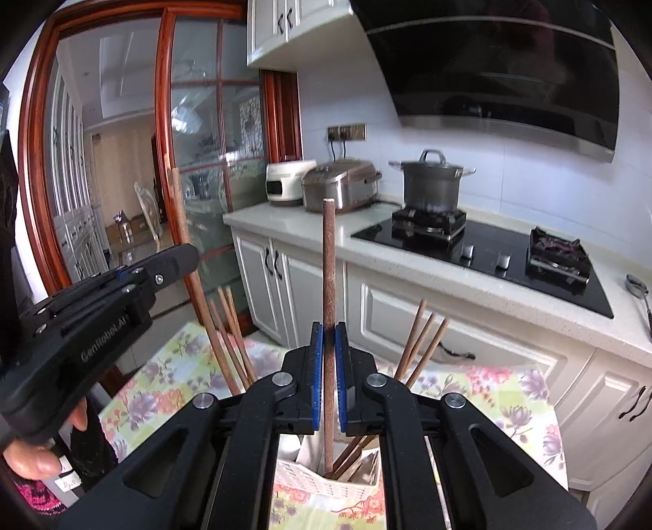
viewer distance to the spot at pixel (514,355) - 45.5 centimeters
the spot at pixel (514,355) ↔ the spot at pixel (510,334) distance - 6.3 centimeters
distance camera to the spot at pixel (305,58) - 98.0 centimeters
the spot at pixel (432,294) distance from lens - 57.5 centimeters
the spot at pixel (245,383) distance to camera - 22.4 centimeters
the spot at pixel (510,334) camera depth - 45.5 centimeters
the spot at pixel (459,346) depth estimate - 56.7 centimeters
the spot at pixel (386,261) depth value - 61.5 centimeters
